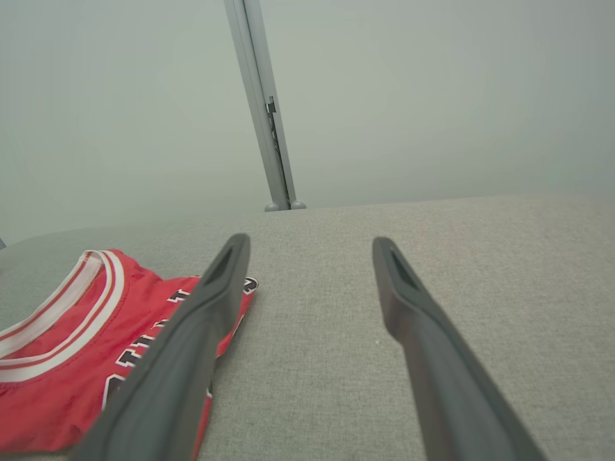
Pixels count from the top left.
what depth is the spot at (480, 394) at 2.4 inches.
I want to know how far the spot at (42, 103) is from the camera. 29.1 inches.
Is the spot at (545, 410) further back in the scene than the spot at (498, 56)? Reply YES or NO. NO.
